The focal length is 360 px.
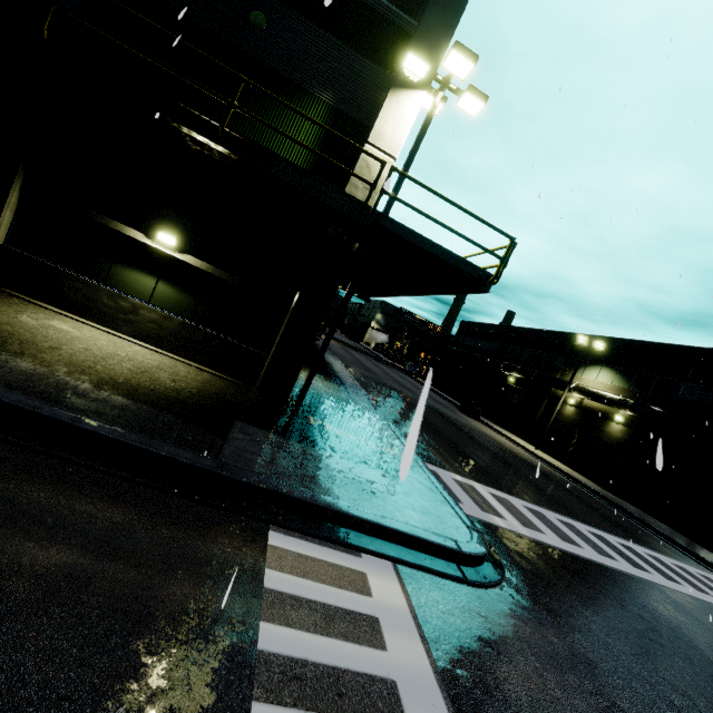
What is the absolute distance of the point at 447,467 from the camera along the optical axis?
12.2 metres

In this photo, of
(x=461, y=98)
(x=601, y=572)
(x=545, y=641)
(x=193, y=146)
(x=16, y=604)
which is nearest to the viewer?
(x=16, y=604)

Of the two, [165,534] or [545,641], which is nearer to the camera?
[165,534]

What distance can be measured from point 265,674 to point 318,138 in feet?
35.8

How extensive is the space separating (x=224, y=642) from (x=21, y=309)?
9096 millimetres

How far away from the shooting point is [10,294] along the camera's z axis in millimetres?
8820

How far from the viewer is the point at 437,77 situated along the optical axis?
9.56 meters

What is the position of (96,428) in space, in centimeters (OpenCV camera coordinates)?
(-345, 95, 473)

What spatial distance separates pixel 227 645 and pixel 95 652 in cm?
98

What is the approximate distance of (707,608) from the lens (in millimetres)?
10000

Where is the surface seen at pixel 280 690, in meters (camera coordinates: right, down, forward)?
(-0.62, 2.72, 2.91)

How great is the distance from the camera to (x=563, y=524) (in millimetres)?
11797

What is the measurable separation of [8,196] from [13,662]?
10.4m

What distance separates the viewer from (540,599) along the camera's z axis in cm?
626

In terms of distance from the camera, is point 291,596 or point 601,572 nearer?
point 291,596

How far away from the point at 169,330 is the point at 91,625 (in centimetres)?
817

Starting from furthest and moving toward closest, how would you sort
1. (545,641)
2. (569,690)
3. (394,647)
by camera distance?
(545,641) → (569,690) → (394,647)

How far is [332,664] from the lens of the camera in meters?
3.33

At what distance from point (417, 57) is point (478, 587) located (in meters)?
11.9

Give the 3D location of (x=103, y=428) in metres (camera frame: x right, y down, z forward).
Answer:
(-3.41, 0.97, 4.80)

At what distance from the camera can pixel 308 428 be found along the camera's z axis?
8.70 m

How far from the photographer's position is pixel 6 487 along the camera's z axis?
3594 millimetres

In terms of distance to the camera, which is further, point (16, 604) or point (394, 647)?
point (394, 647)
